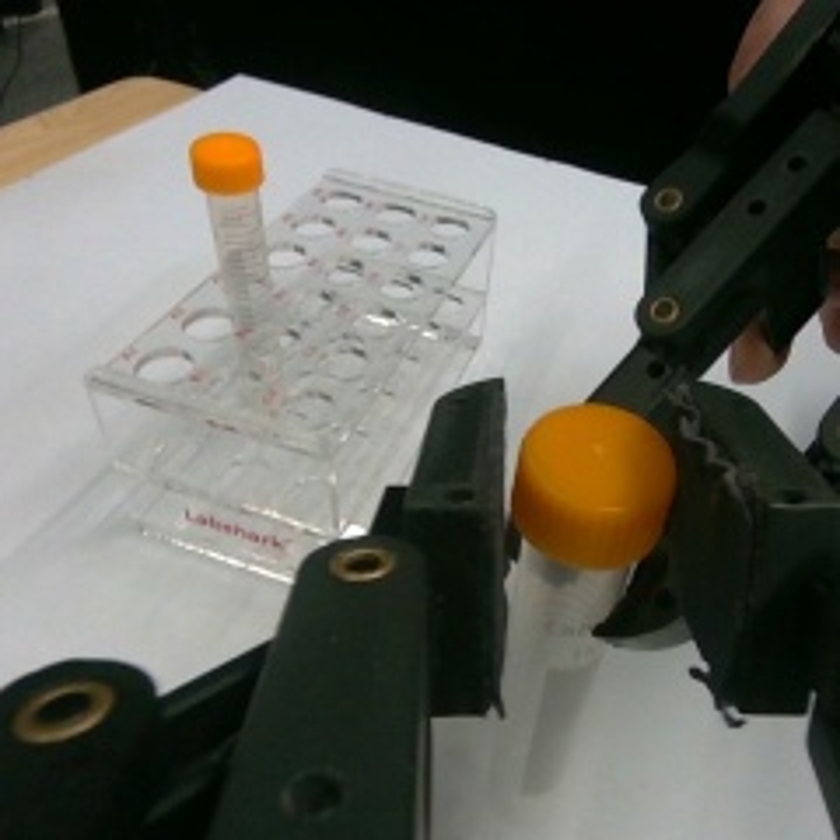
Tell me how wide the orange cap at (589, 484) is. Roughly is fine. Tell me briefly.
=> From the image, the width of the orange cap at (589, 484) is estimated at 18 mm.
Estimate the camera's range to the orange cap at (589, 484). Roughly is fine. Tell me briefly.
=> The orange cap at (589, 484) has a depth from the camera of 89 mm.
